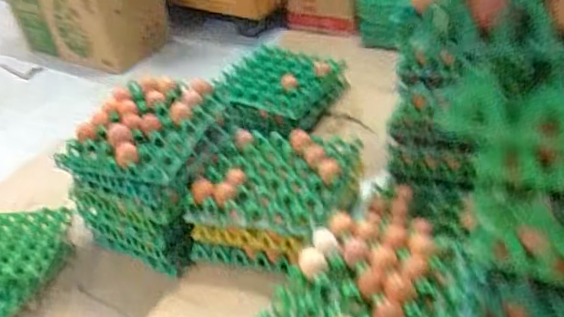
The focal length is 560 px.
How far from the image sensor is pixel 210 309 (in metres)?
1.107

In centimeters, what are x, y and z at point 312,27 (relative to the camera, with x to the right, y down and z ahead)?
(12.8, -54.6, 234.4)

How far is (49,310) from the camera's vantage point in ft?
4.288

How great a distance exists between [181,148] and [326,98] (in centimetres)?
52.6

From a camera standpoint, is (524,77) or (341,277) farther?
(341,277)

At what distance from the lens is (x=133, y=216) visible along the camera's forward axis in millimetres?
1230

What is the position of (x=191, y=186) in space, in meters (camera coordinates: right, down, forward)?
(-0.186, 0.057, 1.150)

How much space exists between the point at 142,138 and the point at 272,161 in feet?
0.921

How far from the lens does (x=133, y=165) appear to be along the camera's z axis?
111.7 cm

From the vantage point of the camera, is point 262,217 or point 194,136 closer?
point 262,217

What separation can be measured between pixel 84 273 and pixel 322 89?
790 millimetres

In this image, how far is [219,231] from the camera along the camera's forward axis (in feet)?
3.629

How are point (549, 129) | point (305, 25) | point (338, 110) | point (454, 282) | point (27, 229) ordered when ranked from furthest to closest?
1. point (305, 25)
2. point (338, 110)
3. point (27, 229)
4. point (454, 282)
5. point (549, 129)

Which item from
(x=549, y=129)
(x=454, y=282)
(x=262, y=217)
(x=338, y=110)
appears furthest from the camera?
(x=338, y=110)

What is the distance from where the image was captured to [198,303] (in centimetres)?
110.9

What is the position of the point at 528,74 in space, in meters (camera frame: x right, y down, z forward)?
(0.166, -0.057, 0.379)

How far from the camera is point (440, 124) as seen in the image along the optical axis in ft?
3.665

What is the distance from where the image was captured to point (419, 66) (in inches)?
42.61

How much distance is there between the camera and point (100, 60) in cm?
235.5

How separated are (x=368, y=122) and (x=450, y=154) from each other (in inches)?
17.30

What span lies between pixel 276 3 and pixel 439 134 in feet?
5.013

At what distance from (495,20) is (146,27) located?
2138mm

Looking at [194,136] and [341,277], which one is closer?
[341,277]
